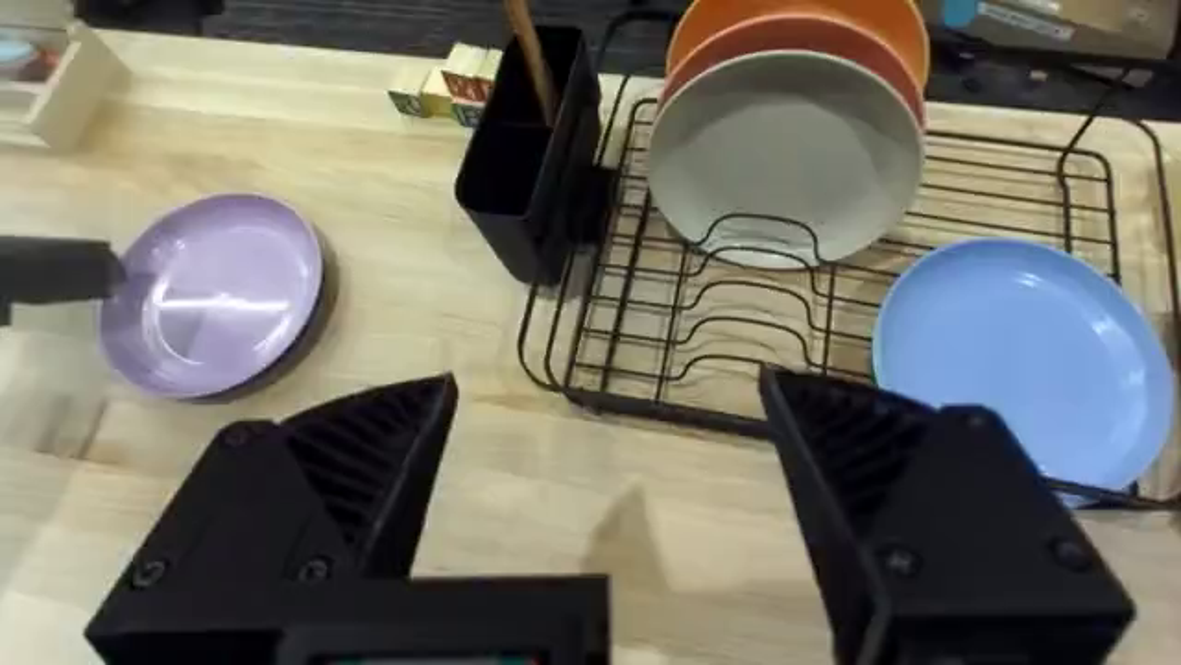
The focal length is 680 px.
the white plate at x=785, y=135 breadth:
17 centimeters
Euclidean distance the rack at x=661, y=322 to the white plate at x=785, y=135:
16 centimeters
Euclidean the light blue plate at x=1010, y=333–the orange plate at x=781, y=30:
25 centimeters
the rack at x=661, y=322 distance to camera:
50 centimeters
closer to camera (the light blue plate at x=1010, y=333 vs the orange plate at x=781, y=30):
The orange plate
